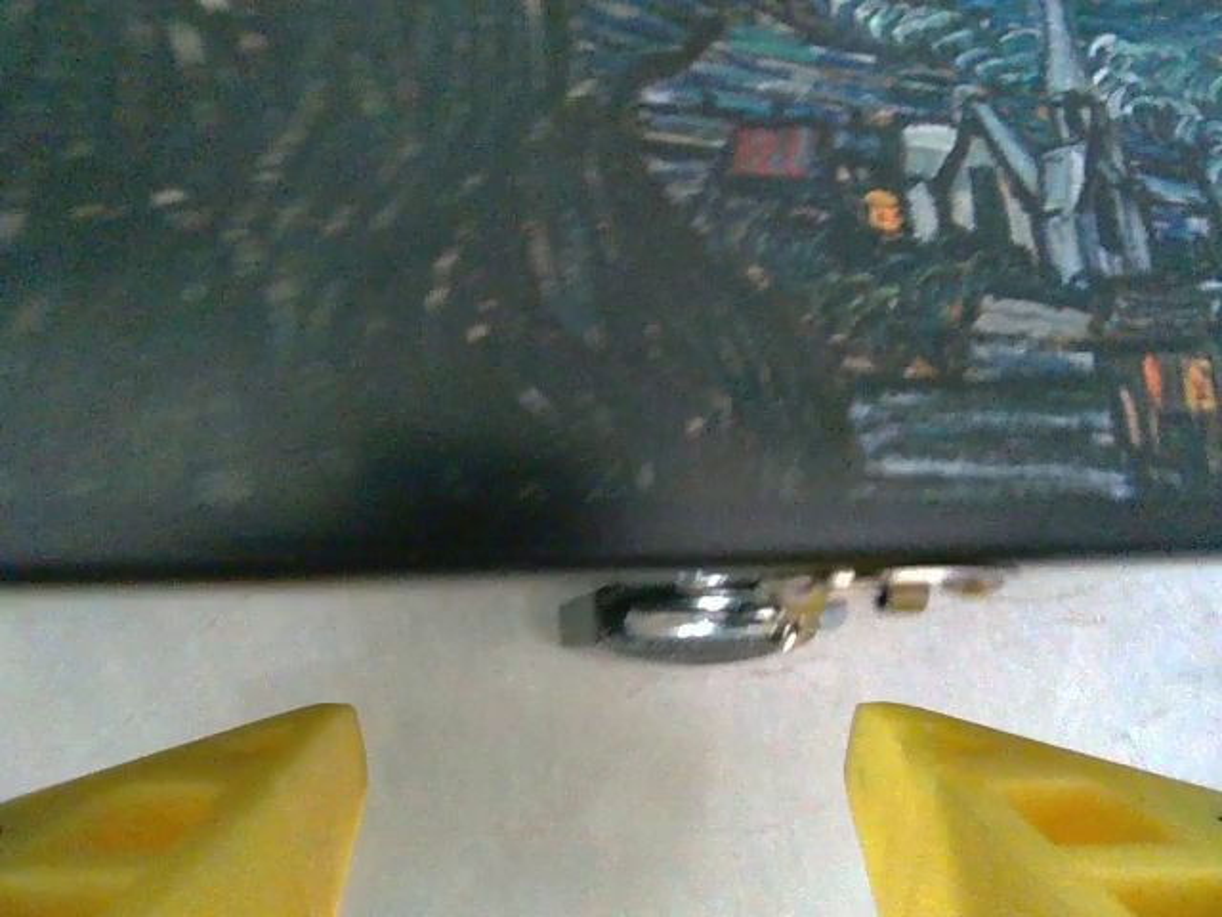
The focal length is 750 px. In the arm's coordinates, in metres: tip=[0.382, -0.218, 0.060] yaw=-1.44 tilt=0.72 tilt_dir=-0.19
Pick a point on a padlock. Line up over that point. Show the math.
Padlock: at (697, 614)
Spot straight below the gripper: (546, 714)
Offset right in the image ≈ 0.006 m
Offset up in the image ≈ 0.015 m
Image right, in the arm's axes = (cos(yaw), sin(yaw)) = (cos(-1.44), sin(-1.44)) = (0.130, -0.991)
Image up, in the arm's axes = (-sin(yaw), cos(yaw)) = (0.991, 0.130)
Move = offset right × image right + offset up × image up = 0.006 × (0.130, -0.991) + 0.015 × (0.991, 0.130) = (0.016, -0.004) m
Target = tip + move = (0.382, -0.218) + (0.016, -0.004) = (0.398, -0.222) m
Length of the move = √(0.016² + (-0.004)²) = 0.016 m
Lined up before the move (within 0.02 m)? 0.016 < 0.02, so yes
